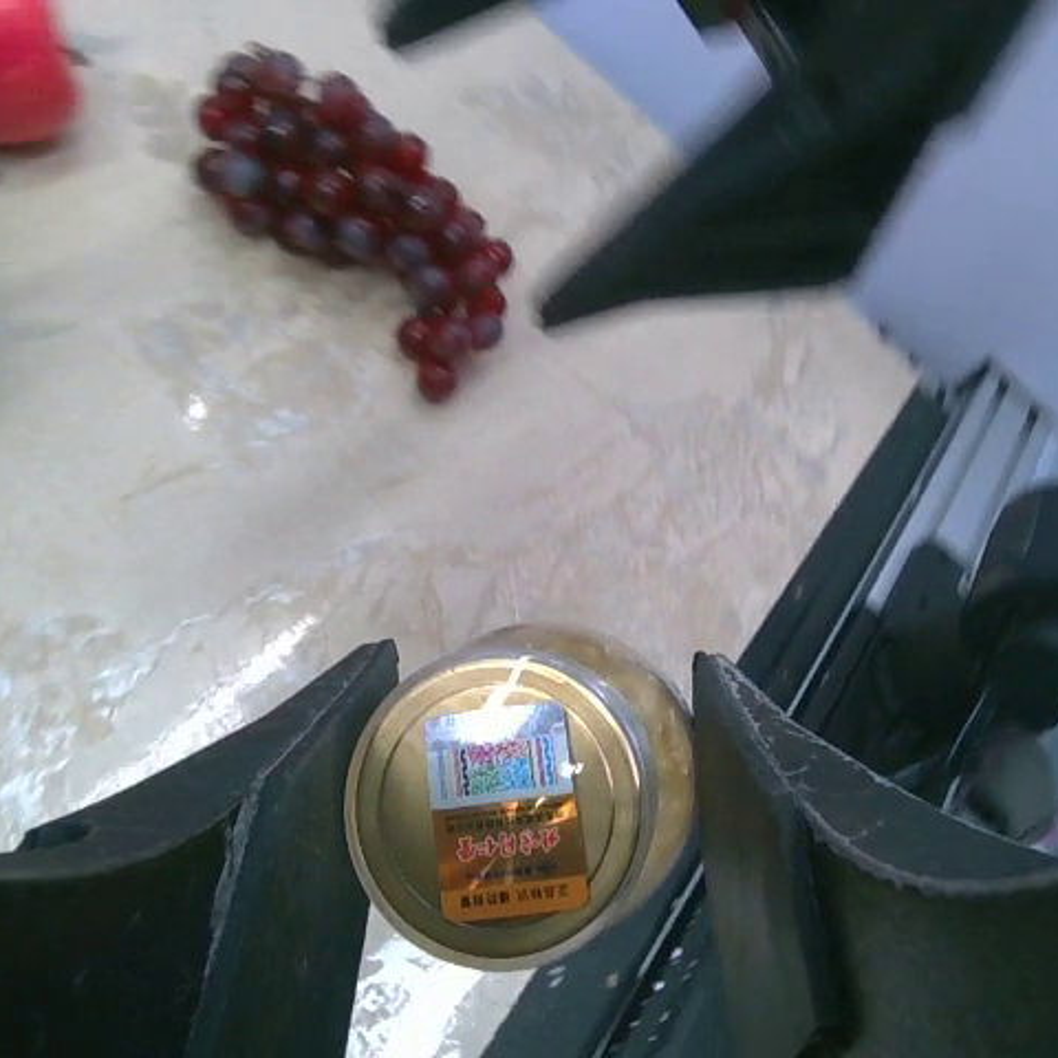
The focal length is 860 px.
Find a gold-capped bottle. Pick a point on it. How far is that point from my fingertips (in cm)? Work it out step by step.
Where the fingertips would meet: at (544, 678), depth ≈ 14.8 cm
Gold-capped bottle: at (521, 783), depth ≈ 10.7 cm
Ahead = object depth − fingertip depth = 10.7 − 14.8 = -4.1 cm
Right of the fingertips ≈ -0.1 cm
Down from the fingertips ≈ 0.7 cm
Distance = √(ahead² + right² + down²) = √((-4.1)² + (-0.1)² + 0.7²) = 4.2 cm
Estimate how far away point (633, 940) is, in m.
0.338
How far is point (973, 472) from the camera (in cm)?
56.3
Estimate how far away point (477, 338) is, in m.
0.400
